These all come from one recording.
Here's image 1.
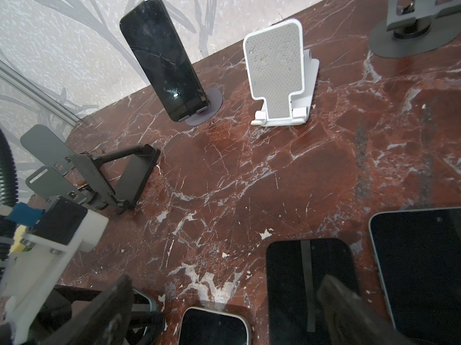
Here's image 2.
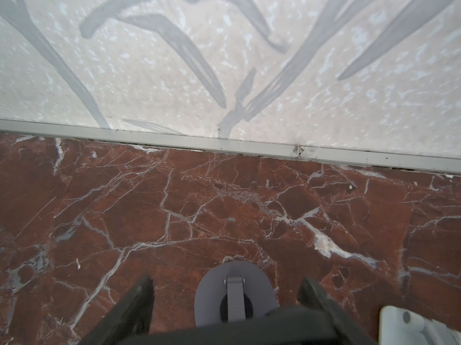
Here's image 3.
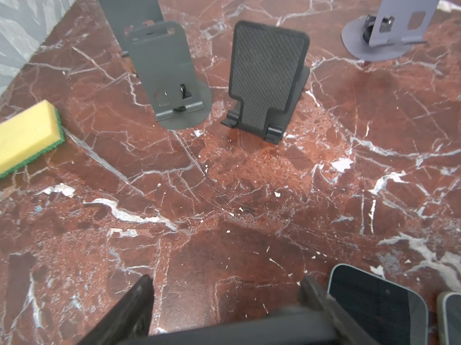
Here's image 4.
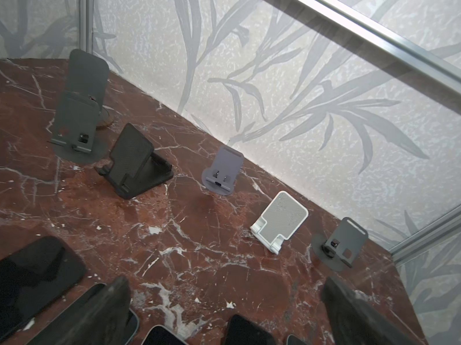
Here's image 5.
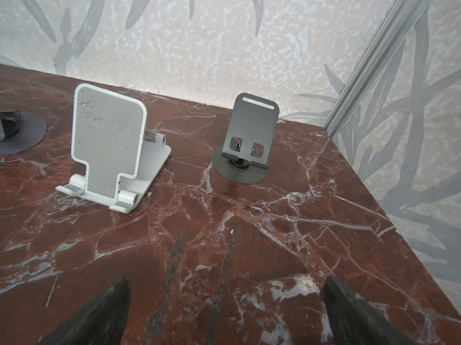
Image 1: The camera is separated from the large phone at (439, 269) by 5.3 inches.
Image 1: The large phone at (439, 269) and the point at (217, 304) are 6.9 inches apart.
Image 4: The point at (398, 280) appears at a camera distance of 19.9 inches.
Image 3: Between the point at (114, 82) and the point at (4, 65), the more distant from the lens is the point at (4, 65).
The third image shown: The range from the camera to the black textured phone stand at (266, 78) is 7.4 inches.
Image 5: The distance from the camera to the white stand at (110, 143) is 6.9 inches.
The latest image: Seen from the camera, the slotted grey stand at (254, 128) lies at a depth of 9.8 inches.
